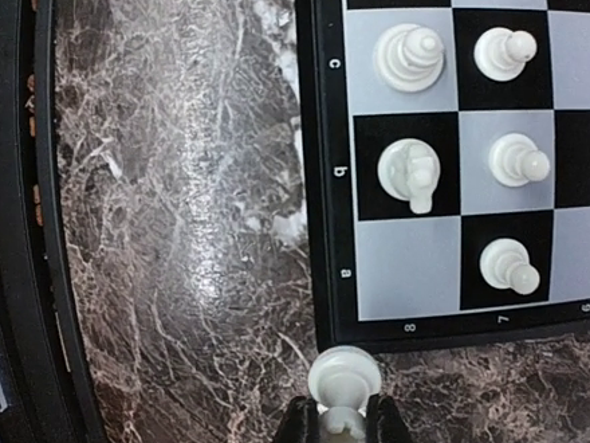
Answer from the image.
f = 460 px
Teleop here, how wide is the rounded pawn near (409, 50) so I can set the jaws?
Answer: 20 mm.
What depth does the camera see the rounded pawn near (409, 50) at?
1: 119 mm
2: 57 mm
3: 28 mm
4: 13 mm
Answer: 1: 119 mm
